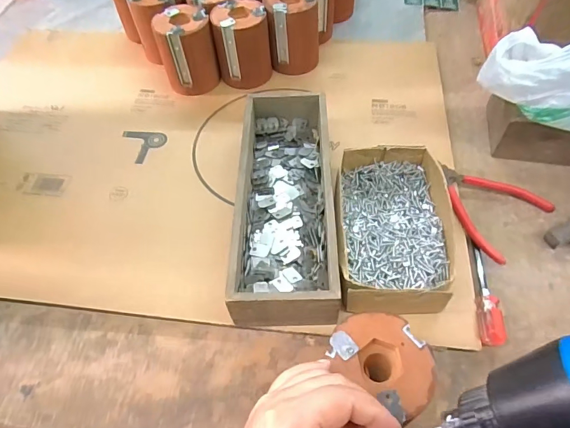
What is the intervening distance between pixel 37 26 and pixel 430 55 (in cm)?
70.5

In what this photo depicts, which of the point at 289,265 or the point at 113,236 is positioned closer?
the point at 289,265

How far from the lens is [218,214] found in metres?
0.486

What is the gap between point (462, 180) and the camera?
19.23 inches

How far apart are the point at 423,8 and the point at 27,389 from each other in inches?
32.05

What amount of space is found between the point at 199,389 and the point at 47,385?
0.478 ft

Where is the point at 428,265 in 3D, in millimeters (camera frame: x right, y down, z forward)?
(134, 48, 377)

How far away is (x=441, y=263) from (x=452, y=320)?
6.2 cm

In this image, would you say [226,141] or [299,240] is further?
[226,141]

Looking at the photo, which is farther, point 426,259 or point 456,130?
point 456,130

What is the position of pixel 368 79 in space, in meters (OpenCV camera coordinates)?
(0.125, -0.203, 0.607)

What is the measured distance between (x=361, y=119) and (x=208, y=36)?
0.803 ft

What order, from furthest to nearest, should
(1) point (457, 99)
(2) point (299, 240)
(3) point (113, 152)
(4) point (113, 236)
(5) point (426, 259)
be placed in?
(1) point (457, 99) → (3) point (113, 152) → (4) point (113, 236) → (2) point (299, 240) → (5) point (426, 259)

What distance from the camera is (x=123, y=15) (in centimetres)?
66.5

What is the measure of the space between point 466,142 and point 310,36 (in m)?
0.269

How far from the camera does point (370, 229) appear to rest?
1.391ft

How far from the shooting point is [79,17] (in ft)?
2.463

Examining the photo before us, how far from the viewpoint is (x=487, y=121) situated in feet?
1.854

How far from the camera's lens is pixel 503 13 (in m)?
0.598

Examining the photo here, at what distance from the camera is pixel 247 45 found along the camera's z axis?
56.2 centimetres

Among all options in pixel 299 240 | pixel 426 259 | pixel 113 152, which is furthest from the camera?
pixel 113 152

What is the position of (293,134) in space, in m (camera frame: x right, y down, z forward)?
(0.011, -0.105, 0.533)

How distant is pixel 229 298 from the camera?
0.347m
